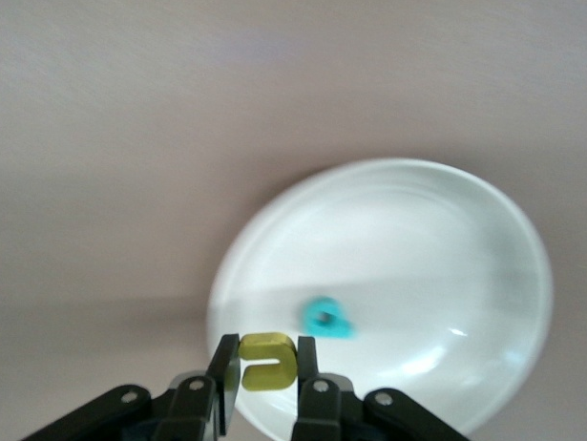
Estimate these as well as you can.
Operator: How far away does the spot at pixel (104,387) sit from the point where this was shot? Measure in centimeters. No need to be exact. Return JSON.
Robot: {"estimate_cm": 24}
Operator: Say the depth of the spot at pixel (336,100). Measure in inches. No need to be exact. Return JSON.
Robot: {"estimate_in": 8}
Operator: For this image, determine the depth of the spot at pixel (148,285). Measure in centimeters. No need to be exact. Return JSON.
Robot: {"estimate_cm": 22}
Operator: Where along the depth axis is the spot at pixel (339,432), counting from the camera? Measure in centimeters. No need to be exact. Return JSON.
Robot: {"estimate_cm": 9}
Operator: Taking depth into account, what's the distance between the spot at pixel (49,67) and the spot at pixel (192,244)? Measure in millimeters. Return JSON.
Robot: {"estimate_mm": 117}
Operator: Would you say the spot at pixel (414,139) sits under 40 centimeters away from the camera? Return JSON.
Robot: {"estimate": true}
